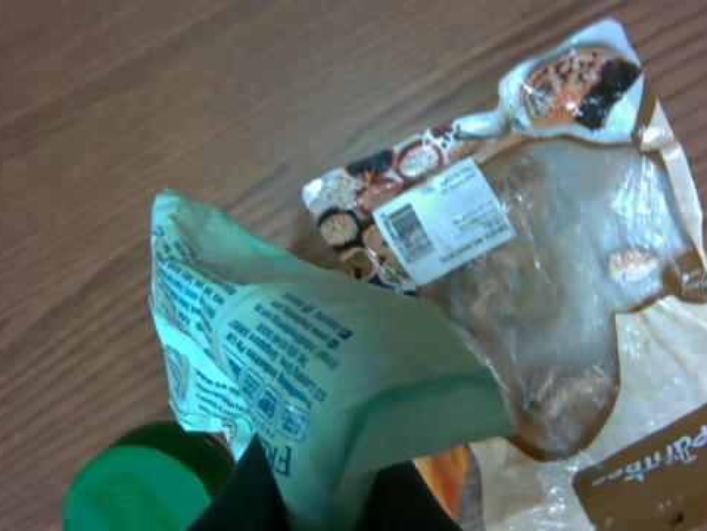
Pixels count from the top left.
**Question:** Work out how far pixel (55, 151) is from the camera's viewpoint.
**Answer:** 0.267m

**Question:** Depth reading at pixel (684, 71)?
**Answer:** 0.218m

**Question:** Pixel (55, 151) is how far from pixel (684, 71)?
**Answer:** 0.325m

**Question:** Compared with pixel (3, 50), is pixel (503, 250) farther from the camera?
**Answer:** No

**Question:** How far does the camera sit from pixel (449, 160)?
**Answer:** 0.211m

**Question:** Can you tell how far pixel (11, 208) is from the camera?
**Answer:** 0.272m

**Question:** camera to pixel (176, 459) distance pls
**Answer:** 0.173m

